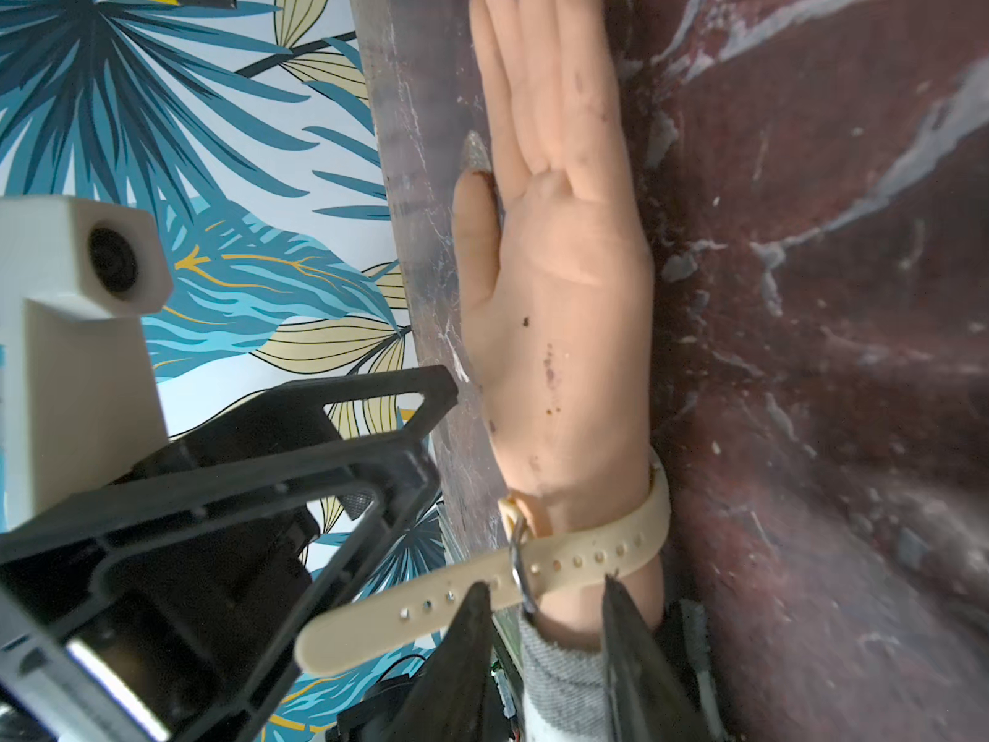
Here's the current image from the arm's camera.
### Hey, is the hand aimed at the strap to within about 0.8 inches? Answer yes or no.
No.

### How far does the strap lie from the point of view of this shot? Report lengths in inches.
3.9 inches.

